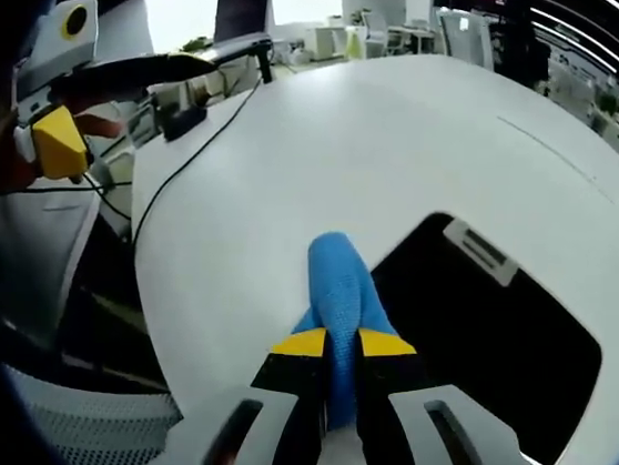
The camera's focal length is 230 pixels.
[INFO] the spot at (x=222, y=152) distance from lens (metres): 0.292
[INFO] distance from camera to the spot at (x=296, y=89) (metres): 0.415
[INFO] the spot at (x=504, y=182) camera depth (metres): 0.189
[INFO] estimated depth of the spot at (x=253, y=218) (metres): 0.206
[INFO] viewer distance to the spot at (x=160, y=349) (metres): 0.140
